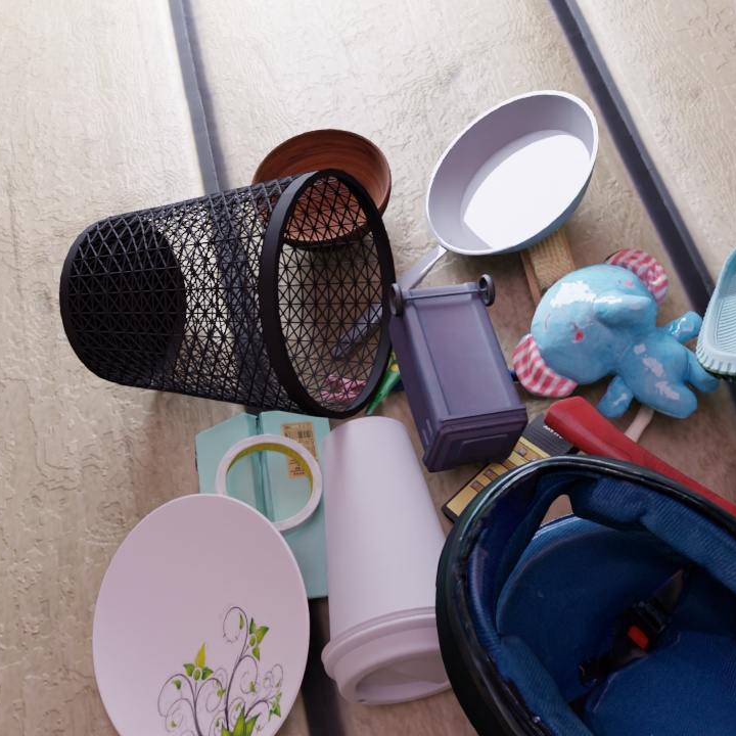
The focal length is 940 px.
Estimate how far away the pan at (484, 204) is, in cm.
95.8
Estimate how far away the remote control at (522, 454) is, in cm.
85.1
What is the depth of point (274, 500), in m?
0.832
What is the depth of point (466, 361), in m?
0.799
